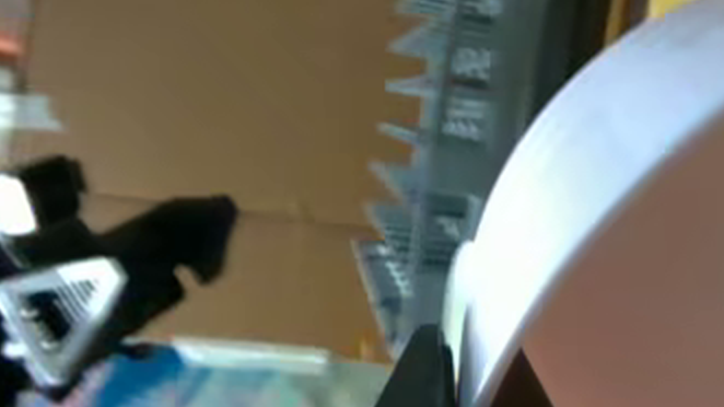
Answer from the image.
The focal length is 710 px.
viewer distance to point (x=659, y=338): 0.12 meters
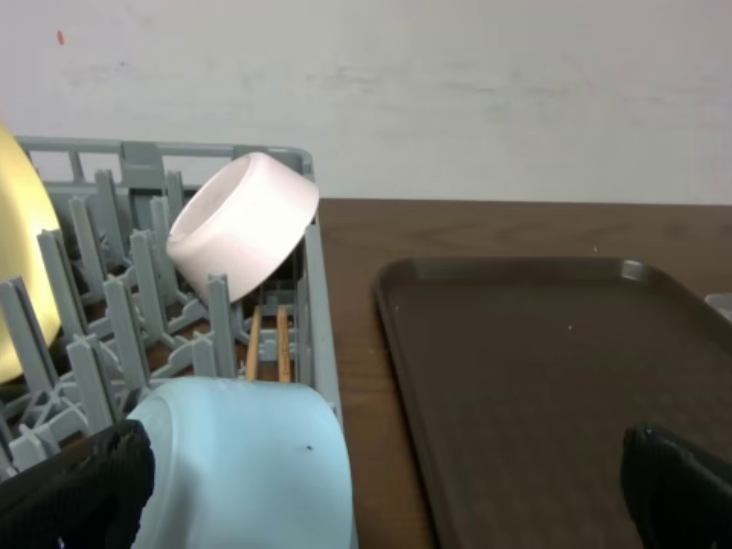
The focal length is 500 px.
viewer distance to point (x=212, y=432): 0.15 meters
